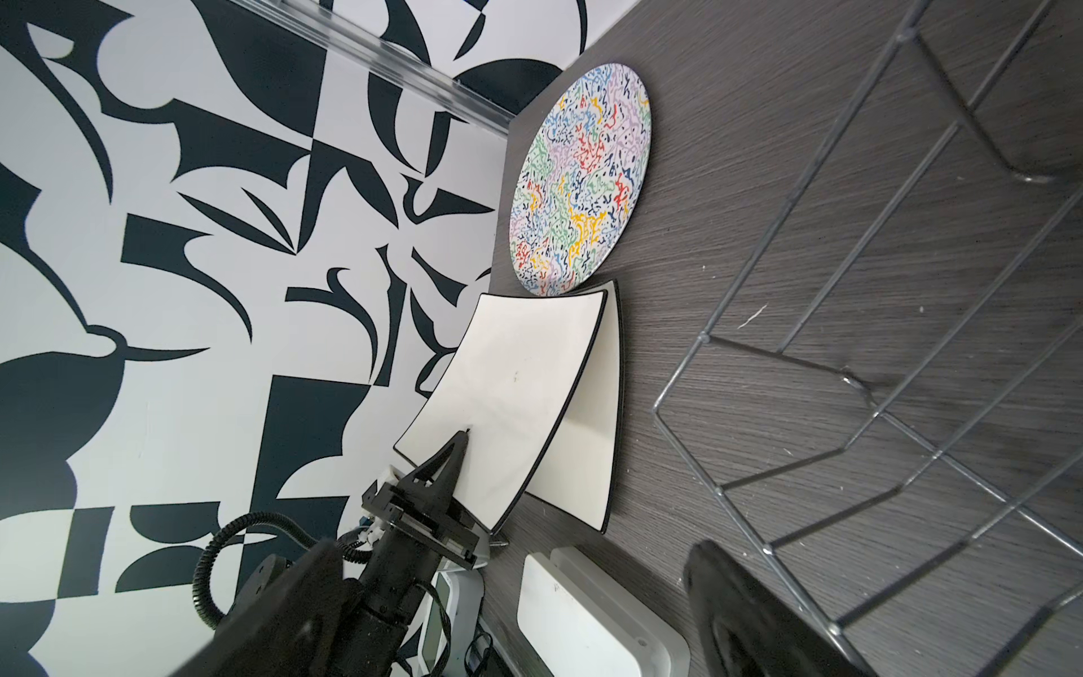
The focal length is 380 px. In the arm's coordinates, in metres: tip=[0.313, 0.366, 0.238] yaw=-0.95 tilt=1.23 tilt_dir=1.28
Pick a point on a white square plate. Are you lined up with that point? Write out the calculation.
White square plate: at (515, 381)
Going straight down, the gripper lands at: (878, 525)
Offset right in the image ~ -0.237 m
Offset up in the image ~ 0.120 m
Image right, in the arm's axes = (cos(yaw), sin(yaw)) = (cos(-0.95), sin(-0.95)) = (0.582, -0.813)
Image up, in the arm's axes = (-sin(yaw), cos(yaw)) = (0.813, 0.582)
Move = offset right * image right + offset up * image up = -0.237 * (0.582, -0.813) + 0.120 * (0.813, 0.582) = (-0.040, 0.263) m
New position = tip + move = (0.313, 0.366) + (-0.040, 0.263) = (0.273, 0.629) m
Length of the move = sqrt((-0.040)**2 + 0.263**2) = 0.266 m
Lined up (within 0.02 m)? 0.266 >= 0.02, so no
